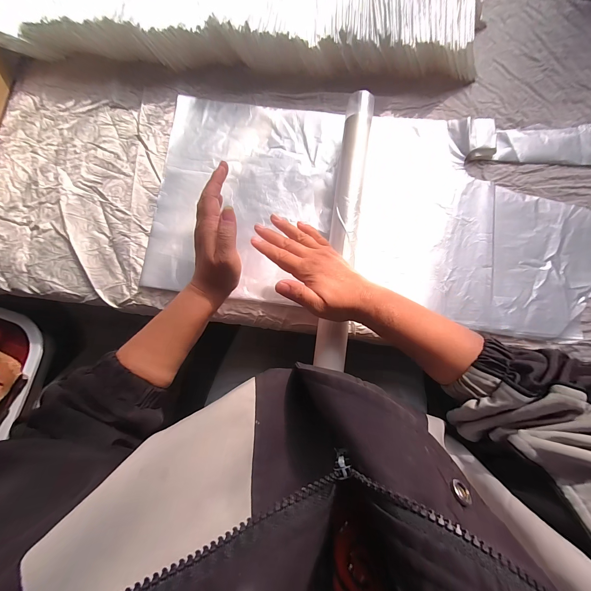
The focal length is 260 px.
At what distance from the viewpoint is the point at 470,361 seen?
24.3 cm

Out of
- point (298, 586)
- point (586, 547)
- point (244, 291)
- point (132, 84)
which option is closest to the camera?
point (298, 586)

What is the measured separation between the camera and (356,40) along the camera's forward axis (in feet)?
1.226

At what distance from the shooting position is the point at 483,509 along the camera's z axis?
0.432ft

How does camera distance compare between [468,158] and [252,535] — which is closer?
[252,535]

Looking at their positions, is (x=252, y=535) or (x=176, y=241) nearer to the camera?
(x=252, y=535)

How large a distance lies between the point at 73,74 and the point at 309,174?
43.4cm

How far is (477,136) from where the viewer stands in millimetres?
380

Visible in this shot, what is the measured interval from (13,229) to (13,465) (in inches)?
15.18

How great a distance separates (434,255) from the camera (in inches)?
14.62

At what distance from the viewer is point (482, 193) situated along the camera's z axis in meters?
0.377

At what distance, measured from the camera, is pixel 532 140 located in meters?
0.389

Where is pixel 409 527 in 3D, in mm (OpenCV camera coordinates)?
(48, 96, 108)

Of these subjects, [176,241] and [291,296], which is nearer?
[291,296]

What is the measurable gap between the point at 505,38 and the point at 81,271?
76.5cm

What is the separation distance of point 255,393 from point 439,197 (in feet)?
1.233

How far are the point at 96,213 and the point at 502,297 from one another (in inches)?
23.47

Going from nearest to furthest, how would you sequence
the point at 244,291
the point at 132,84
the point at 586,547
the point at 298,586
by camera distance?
the point at 298,586
the point at 586,547
the point at 244,291
the point at 132,84

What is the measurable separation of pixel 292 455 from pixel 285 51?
52.1 centimetres

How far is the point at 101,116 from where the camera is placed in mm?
414

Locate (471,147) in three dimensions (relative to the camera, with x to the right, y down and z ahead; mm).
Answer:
(259, -218, 383)

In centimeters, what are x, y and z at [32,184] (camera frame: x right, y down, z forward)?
(-40.1, -17.0, 39.7)

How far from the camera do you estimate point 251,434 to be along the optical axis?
0.607 ft
